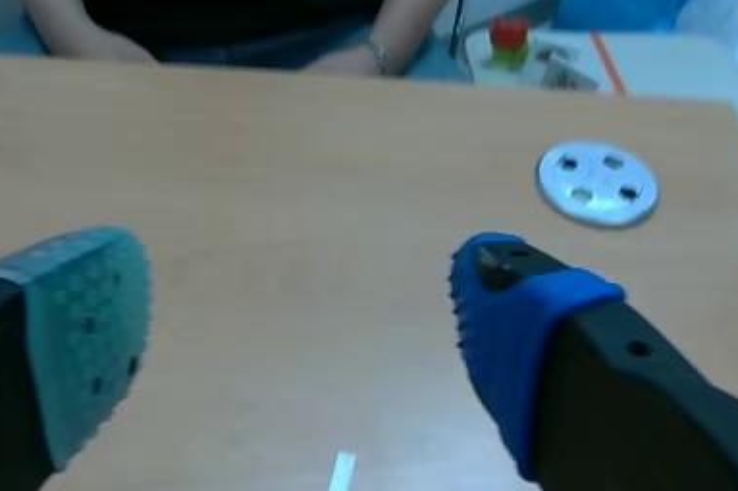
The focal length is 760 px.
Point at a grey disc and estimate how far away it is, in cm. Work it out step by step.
Pixel: (598, 183)
Opposite edges: (536, 172), (655, 195)
Apparent span = sqrt((655 - 536)^2 + (195 - 172)^2) = 121 px
Actual span: about 7.4 cm
Depth = focal length * actual span / apparent span = 760 * 7.4 / 121 = 46.5 cm
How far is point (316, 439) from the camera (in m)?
0.357
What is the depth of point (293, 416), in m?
0.365
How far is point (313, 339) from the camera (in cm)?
39.5
